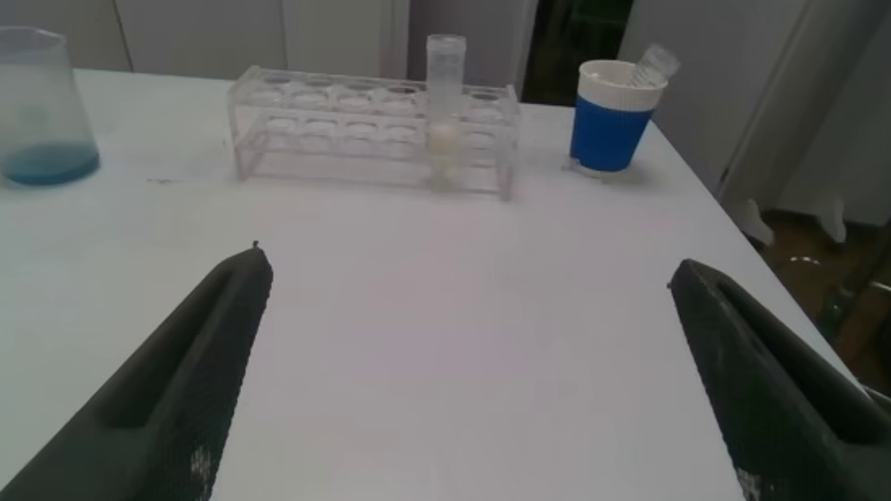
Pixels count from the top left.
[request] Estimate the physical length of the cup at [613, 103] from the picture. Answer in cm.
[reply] 10.1 centimeters.
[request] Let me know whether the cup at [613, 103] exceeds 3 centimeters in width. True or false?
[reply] True.
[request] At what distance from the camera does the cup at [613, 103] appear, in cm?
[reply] 45.4 centimeters.
